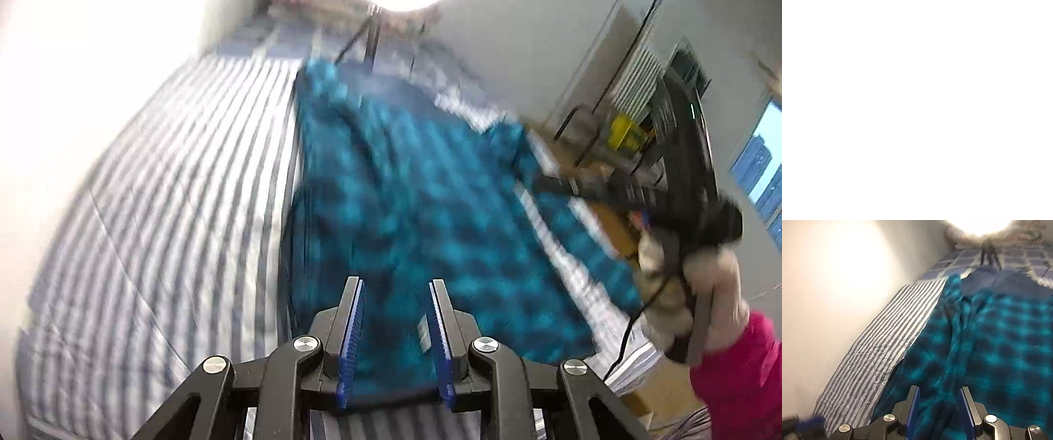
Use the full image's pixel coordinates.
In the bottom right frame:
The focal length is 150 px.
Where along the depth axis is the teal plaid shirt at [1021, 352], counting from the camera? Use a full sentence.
From where the picture was taken, the teal plaid shirt at [1021, 352] is about 9.2 inches away.

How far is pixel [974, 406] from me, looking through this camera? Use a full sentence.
The depth of pixel [974, 406] is 3.2 inches.

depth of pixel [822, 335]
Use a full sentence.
The estimated depth of pixel [822, 335] from the camera is 22.4 inches.

